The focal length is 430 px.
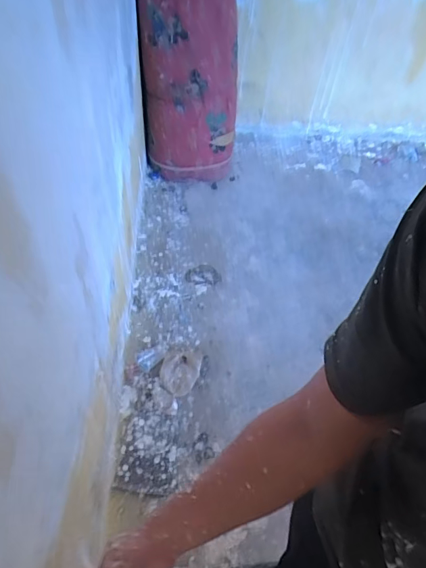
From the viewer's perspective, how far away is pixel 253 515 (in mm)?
456

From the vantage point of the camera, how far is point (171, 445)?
1296 mm

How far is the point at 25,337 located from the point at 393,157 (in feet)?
6.354

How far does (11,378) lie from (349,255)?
1409mm

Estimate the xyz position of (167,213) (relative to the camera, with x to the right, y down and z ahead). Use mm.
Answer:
(-186, -288, 1774)

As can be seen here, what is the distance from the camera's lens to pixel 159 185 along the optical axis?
183.7 centimetres

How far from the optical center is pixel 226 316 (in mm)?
1560

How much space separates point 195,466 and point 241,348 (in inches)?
16.24

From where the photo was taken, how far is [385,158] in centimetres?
223.0

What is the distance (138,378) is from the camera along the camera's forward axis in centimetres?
139.4

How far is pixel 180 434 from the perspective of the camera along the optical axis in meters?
1.322

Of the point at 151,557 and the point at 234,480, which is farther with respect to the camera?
the point at 151,557

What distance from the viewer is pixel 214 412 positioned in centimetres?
133.4

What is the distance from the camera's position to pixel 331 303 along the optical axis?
1548 mm

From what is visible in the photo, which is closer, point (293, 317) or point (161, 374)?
point (161, 374)

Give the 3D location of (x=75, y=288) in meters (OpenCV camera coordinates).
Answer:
(-0.447, 0.014, 1.411)

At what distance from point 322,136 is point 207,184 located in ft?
2.595

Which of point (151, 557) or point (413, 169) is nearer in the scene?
point (151, 557)

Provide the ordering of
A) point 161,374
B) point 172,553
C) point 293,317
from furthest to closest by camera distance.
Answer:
1. point 293,317
2. point 161,374
3. point 172,553

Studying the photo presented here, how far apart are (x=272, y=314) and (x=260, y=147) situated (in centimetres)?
99.8

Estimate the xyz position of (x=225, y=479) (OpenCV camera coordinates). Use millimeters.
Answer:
(13, 206, 458)

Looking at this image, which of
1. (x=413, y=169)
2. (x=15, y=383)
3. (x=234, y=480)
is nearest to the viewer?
(x=234, y=480)

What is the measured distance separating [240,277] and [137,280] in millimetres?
387
